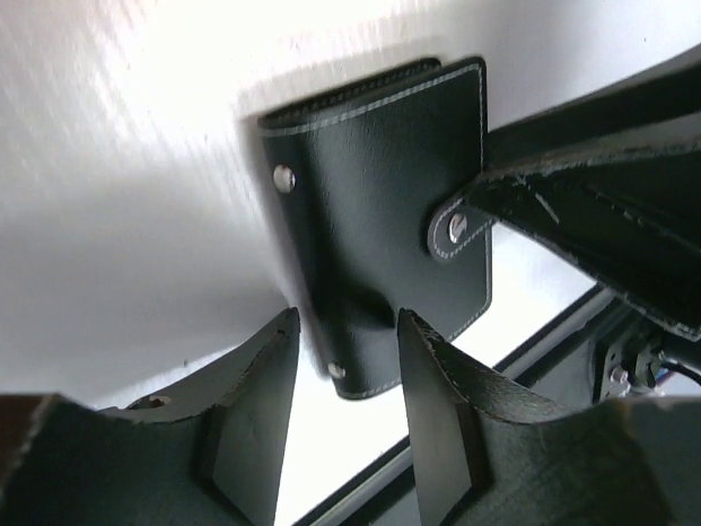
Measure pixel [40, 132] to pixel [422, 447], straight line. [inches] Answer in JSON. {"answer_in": 4.4}
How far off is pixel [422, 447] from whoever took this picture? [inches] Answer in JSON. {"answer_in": 4.3}
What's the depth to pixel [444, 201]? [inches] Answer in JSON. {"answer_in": 5.9}
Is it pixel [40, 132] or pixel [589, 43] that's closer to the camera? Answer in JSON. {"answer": "pixel [40, 132]"}
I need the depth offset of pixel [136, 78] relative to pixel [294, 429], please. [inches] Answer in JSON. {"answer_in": -2.6}
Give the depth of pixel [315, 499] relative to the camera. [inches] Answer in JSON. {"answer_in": 7.5}
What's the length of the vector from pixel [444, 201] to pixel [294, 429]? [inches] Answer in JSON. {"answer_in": 4.0}
